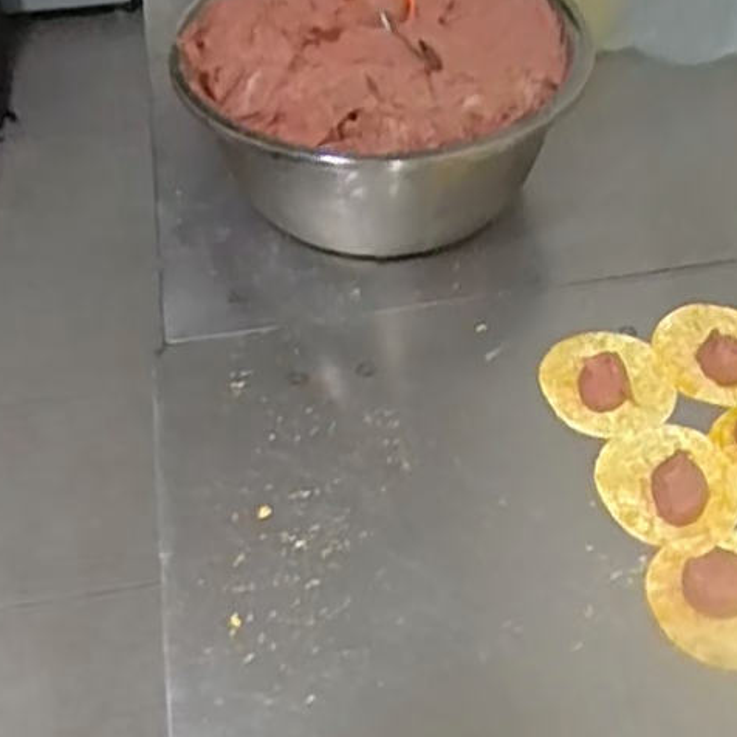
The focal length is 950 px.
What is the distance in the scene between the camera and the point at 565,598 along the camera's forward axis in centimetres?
51.6

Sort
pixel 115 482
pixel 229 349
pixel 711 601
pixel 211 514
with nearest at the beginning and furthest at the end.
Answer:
pixel 711 601
pixel 211 514
pixel 229 349
pixel 115 482

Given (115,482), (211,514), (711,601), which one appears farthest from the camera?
(115,482)

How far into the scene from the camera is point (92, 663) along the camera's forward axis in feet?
4.26

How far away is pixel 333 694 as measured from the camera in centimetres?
48.6

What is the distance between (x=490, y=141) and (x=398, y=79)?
110mm

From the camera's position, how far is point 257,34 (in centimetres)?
66.9

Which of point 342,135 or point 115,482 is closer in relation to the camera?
point 342,135

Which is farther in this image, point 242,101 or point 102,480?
point 102,480

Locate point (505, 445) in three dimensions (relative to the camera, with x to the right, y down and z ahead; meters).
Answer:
(0.084, 0.047, 0.585)

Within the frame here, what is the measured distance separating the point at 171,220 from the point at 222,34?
16.5cm

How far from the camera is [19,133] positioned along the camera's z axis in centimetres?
198.8

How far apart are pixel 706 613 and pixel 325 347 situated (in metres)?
0.29

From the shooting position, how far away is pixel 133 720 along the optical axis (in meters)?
1.24

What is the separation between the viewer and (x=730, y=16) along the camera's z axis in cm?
79.6

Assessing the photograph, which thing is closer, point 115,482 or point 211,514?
point 211,514

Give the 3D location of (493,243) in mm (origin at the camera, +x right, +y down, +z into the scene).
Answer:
(92, -91, 705)

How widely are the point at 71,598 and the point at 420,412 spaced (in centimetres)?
95.2

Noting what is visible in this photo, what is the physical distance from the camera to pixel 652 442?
58.1cm

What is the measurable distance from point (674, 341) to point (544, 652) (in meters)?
0.23

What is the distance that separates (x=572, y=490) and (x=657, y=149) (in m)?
0.35

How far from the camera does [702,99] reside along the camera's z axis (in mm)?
789

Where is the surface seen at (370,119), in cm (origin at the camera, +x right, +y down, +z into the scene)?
(0.2, -16.4, 63.8)
